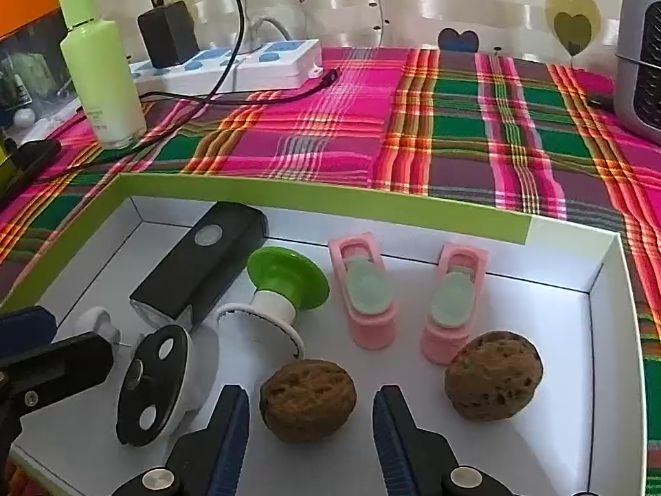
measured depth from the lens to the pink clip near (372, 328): 14.4 cm.
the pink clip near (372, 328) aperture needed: 1.6 cm.
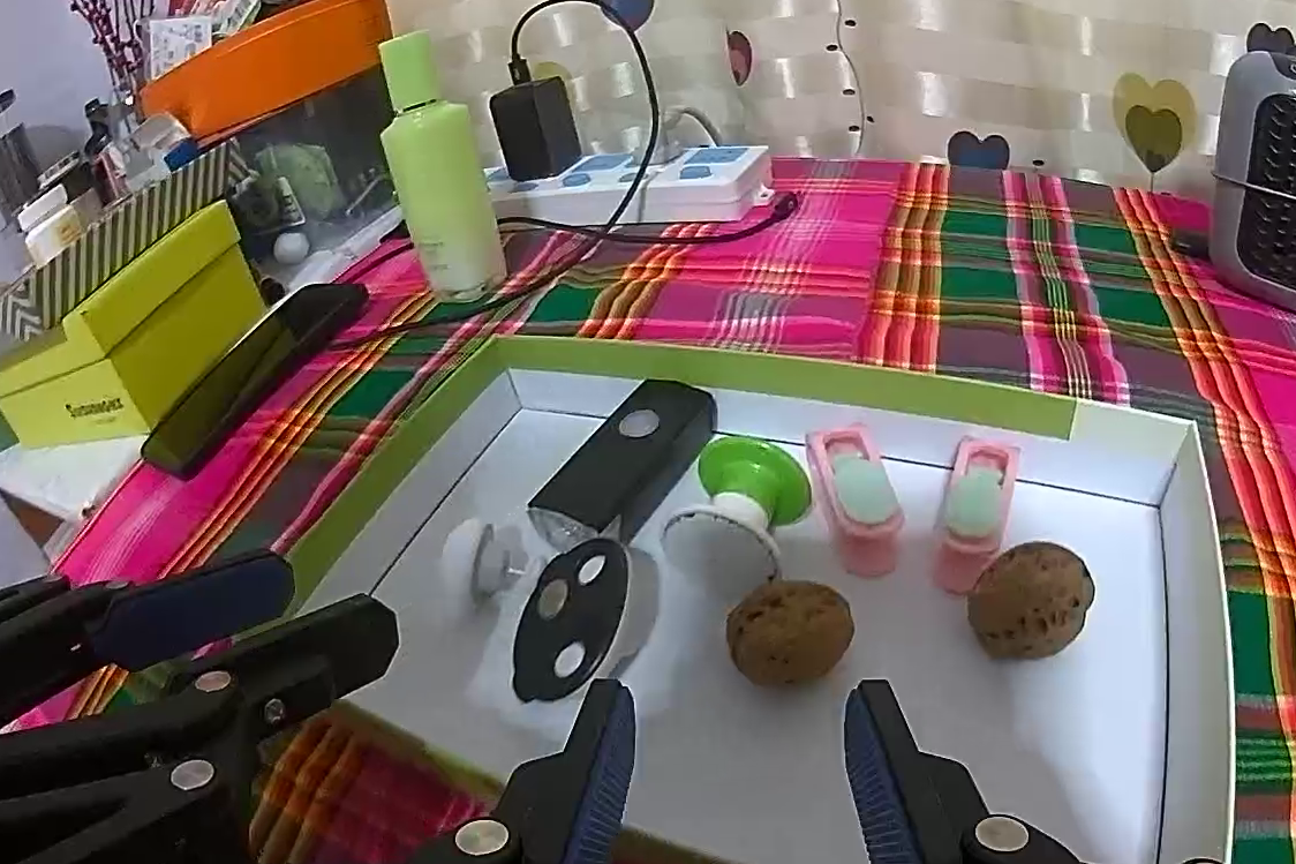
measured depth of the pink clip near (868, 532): 17.9 cm.
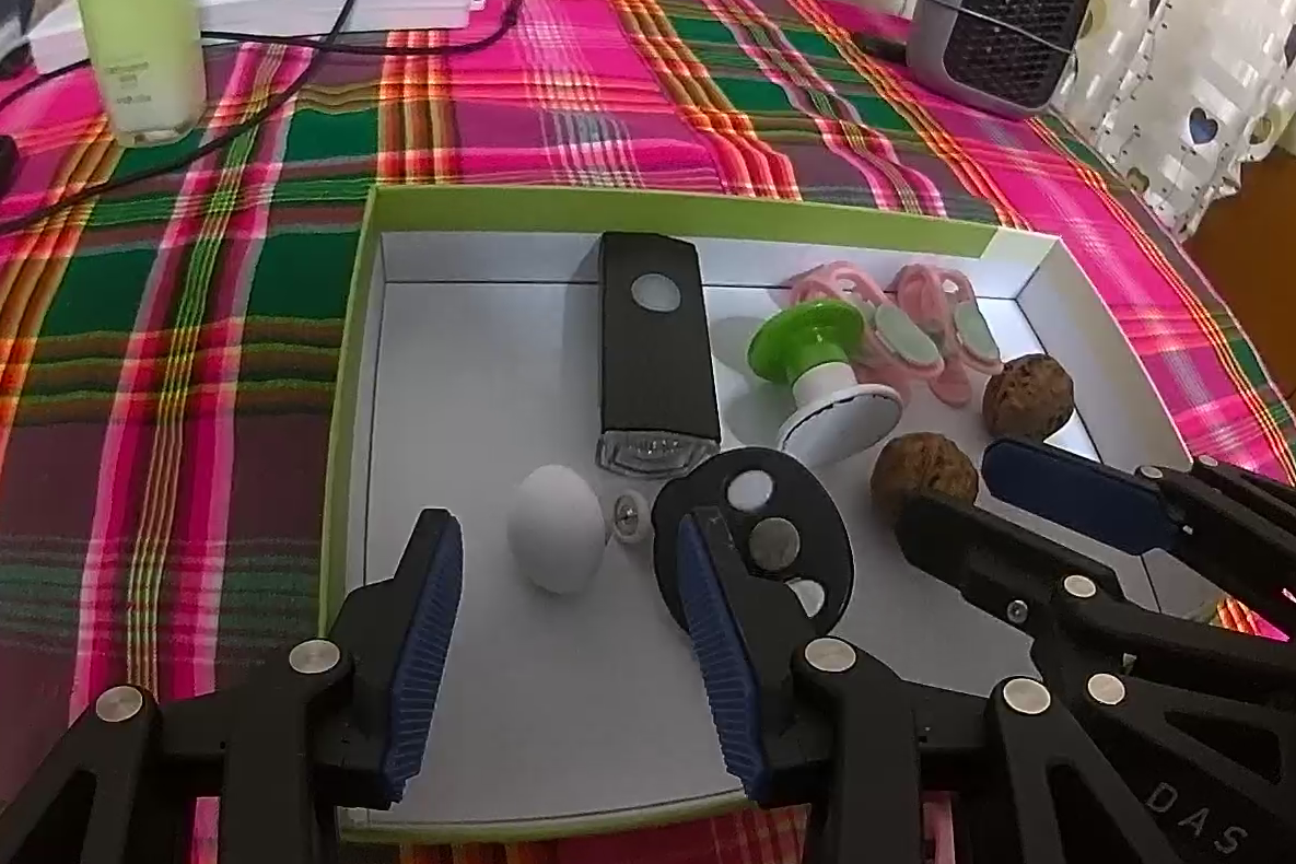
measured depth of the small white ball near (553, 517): 12.7 cm.
